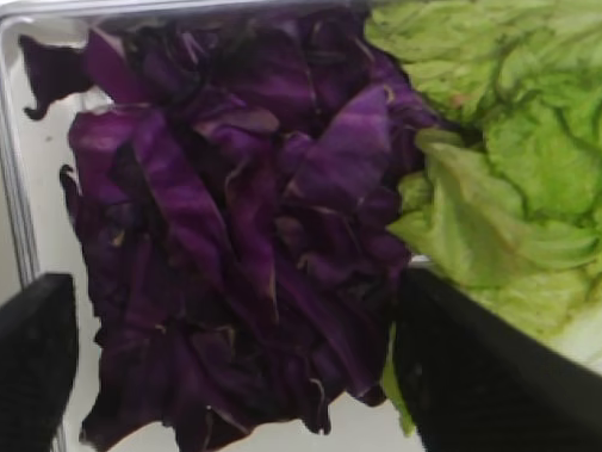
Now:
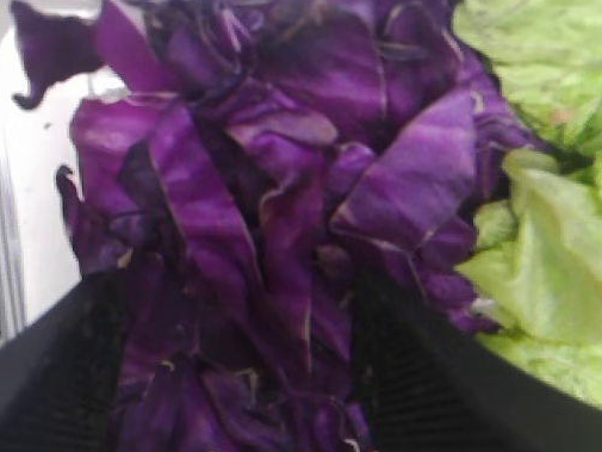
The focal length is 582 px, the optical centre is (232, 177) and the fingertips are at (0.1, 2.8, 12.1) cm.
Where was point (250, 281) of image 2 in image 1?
[222, 251]
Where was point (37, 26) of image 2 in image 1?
[39, 55]
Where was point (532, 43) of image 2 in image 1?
[427, 44]
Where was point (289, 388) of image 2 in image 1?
[260, 338]
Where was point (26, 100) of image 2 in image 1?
[34, 112]
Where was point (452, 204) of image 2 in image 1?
[376, 175]
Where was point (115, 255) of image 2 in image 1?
[110, 236]
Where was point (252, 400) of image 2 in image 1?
[231, 352]
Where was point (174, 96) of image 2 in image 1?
[150, 104]
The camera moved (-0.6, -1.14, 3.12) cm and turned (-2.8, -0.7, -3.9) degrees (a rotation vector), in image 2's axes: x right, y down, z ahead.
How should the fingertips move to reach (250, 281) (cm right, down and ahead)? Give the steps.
Same point in image 1: (222, 251)
Lens distortion: small
Without the rotation = (222, 251) rotated by (2.8, 0.7, 3.9) degrees = (225, 222)
Shift in y = 222 − 281 = -59 px
Pixels from centre = 222 − 177 = 45 px
Depth = (focal length × move down − pixels from centre × move ahead) ÷ shift = (582 × (-1.14) − 45 × 3.12) ÷ (-59) = (-663.48 − 140.4) ÷ (-59) = -803.88 ÷ (-59) = 13.6 cm
Right of the camera = (x − centre x) × depth ÷ focal length = (250 − 232) × 13.6 ÷ 582 = 0.4 cm
Down from the camera = (y − centre y) × depth ÷ focal length = (281 − 177) × 13.6 ÷ 582 = 2.4 cm
Offset = (right, down, depth) − fingertips = (0.4, 2.4, 13.6) − (0.1, 2.8, 12.1) = (0.3, -0.4, 1.5) cm
Is that point where the fingertips would close? no
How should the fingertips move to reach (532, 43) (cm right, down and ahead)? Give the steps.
Same point in image 1: (427, 44)
Lens distortion: small
Without the rotation = (427, 44) rotated by (2.8, 0.7, 3.9) degrees = (447, 27)
Shift in x = 447 − 532 = -85 px
Pixels from centre = 447 − 232 = 215 px
Depth = (focal length × move right − pixels from centre × move ahead) ÷ shift = (582 × (-0.6) − 215 × 3.12) ÷ (-85) = (-349.2 − 670.8) ÷ (-85) = -1020 ÷ (-85) = 12.0 cm
Right of the camera = (x − centre x) × depth ÷ focal length = (532 − 232) × 12.0 ÷ 582 = 6.2 cm
Down from the camera = (y − centre y) × depth ÷ focal length = (43 − 177) × 12.0 ÷ 582 = -2.8 cm
Offset = (right, down, depth) − fingertips = (6.2, -2.8, 12.0) − (0.1, 2.8, 12.1) = (6.1, -5.6, -0.1) cm
Is that point where the fingertips would close? no
